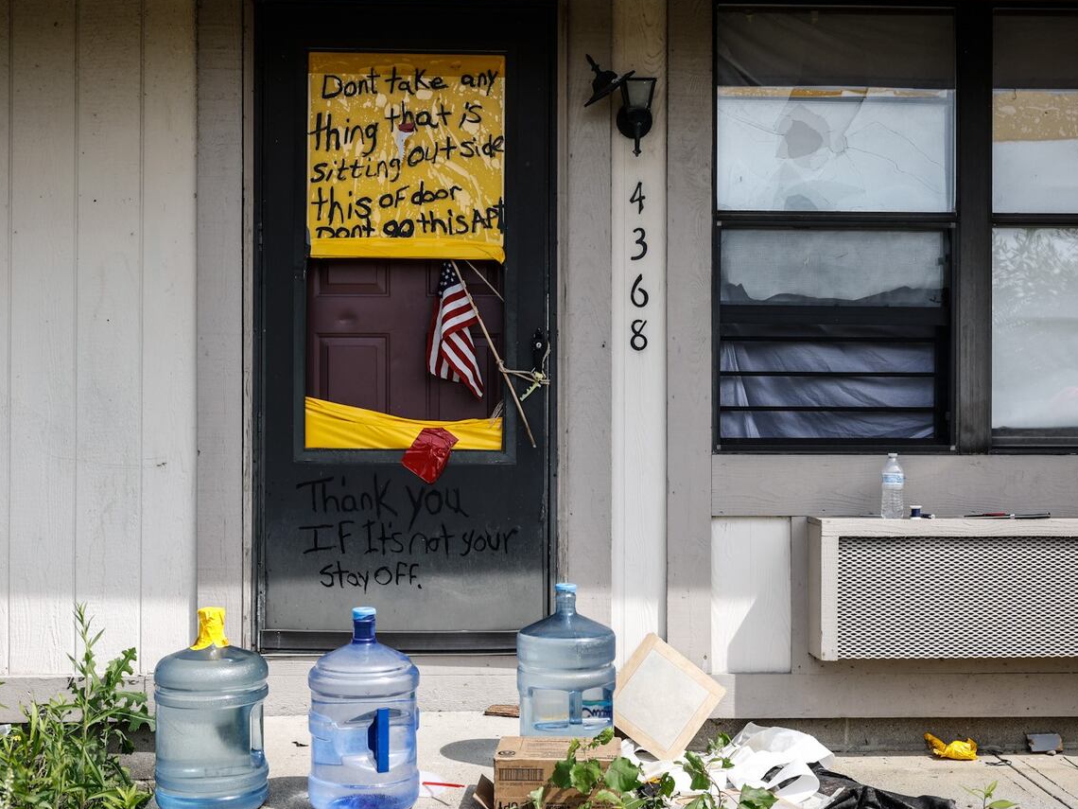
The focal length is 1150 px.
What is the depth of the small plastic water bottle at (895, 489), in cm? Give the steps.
Endpoints: (893, 452), (893, 518)
True size ≈ 27.8 cm
Size in pixels = 518 − 452 = 66 px
Distance from the camera = focal length × true size / size in pixels = 1150 × 27.8 / 66 = 484.4 cm
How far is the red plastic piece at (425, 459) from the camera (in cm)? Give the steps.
Endpoints: (447, 429), (415, 475)
True size ≈ 24.1 cm
Size in pixels = √((447 − 415)² + (475 − 429)²) = 56 px
Distance from the camera = focal length × true size / size in pixels = 1150 × 24.1 / 56 = 494.9 cm
